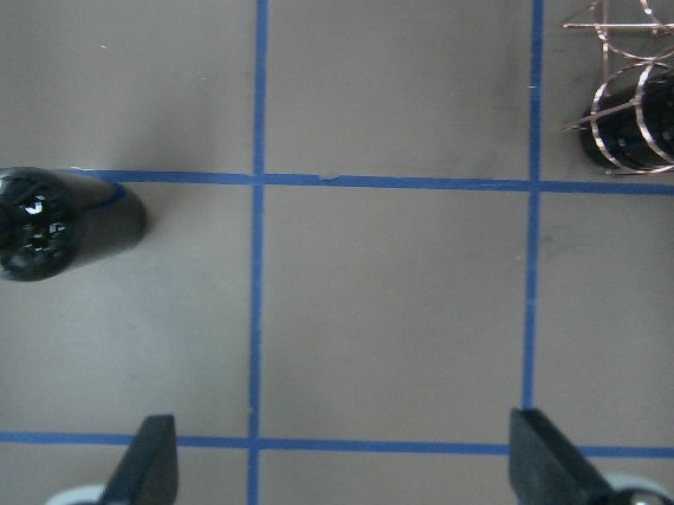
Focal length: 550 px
Give the straight-line distance between the bottle @ (31,224) and the tool tip. Reply in plain English.
Answer:
23.4cm from the fingertips.
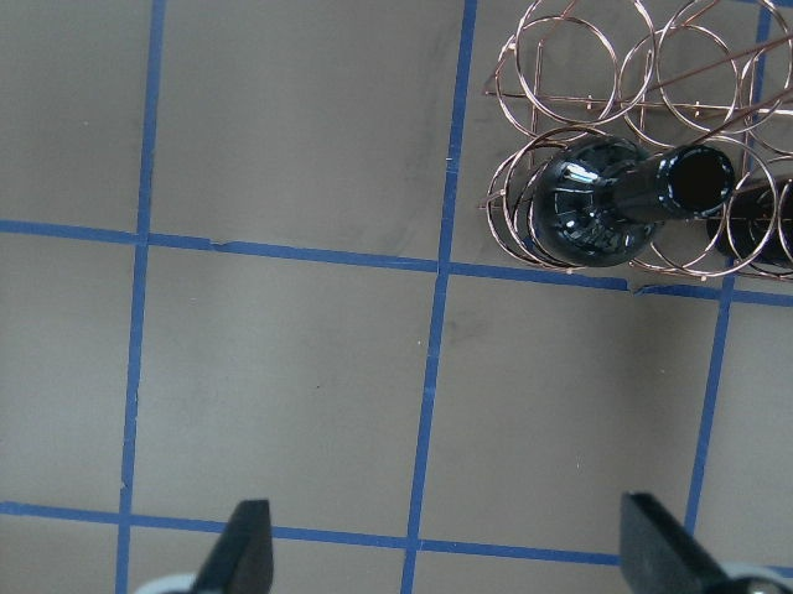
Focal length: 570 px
Give the straight-line distance between the bottle @ (604,197) and the tool tip. Reply in plain English.
Answer:
18.1cm from the fingertips.
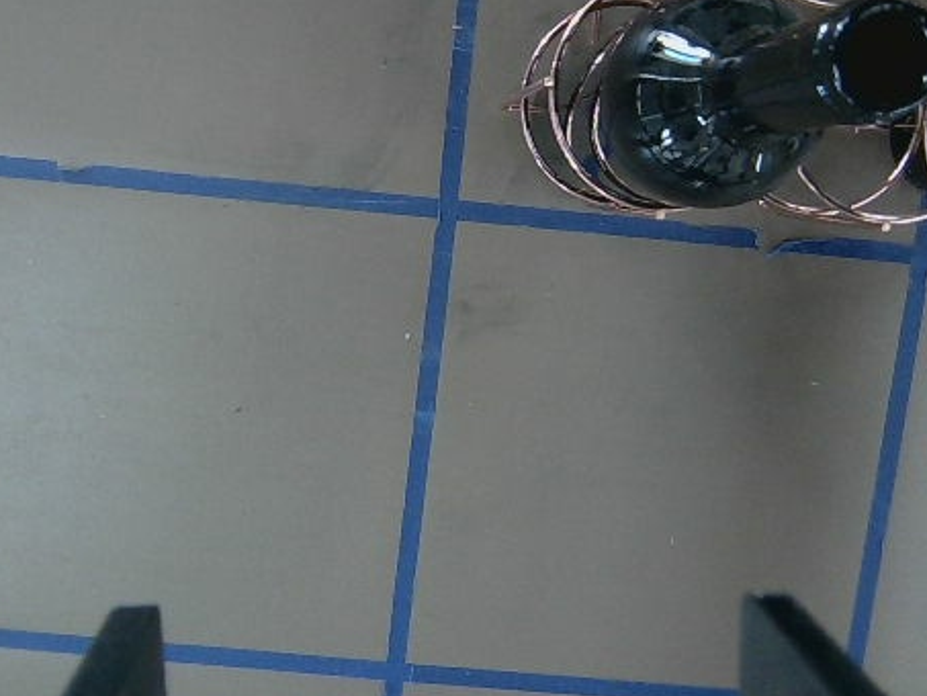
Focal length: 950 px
Give the straight-line distance between the bottle @ (723,87) and the tool tip. Reply in plain English.
Answer:
17.8cm from the fingertips.
